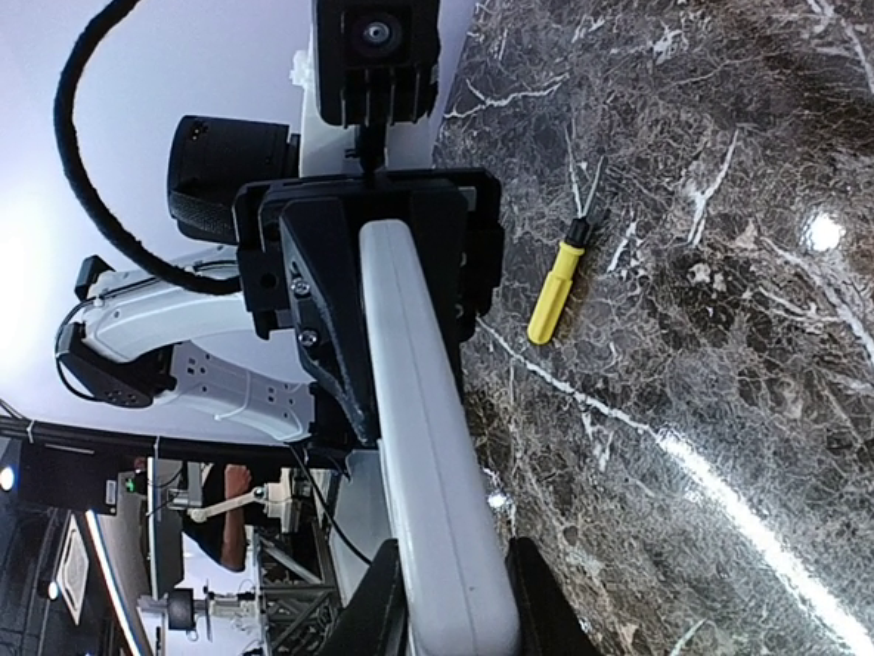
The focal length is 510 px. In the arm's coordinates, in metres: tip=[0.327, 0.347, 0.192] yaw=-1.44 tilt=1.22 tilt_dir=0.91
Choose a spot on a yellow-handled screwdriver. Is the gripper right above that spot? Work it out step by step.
Yellow-handled screwdriver: pixel (558, 279)
Spot straight below the gripper: (829, 472)
Offset right in the image ≈ -0.177 m
Offset up in the image ≈ 0.139 m
Image right, in the arm's axes = (cos(yaw), sin(yaw)) = (cos(-1.44), sin(-1.44)) = (0.130, -0.991)
Image up, in the arm's axes = (-sin(yaw), cos(yaw)) = (0.991, 0.130)
Move = offset right × image right + offset up × image up = -0.177 × (0.130, -0.991) + 0.139 × (0.991, 0.130) = (0.115, 0.193) m
Target = tip + move = (0.327, 0.347) + (0.115, 0.193) = (0.442, 0.540) m
Length of the move = √(0.115² + 0.193²) = 0.225 m
Lined up (within 0.02 m)? 0.225 ≥ 0.02, so no
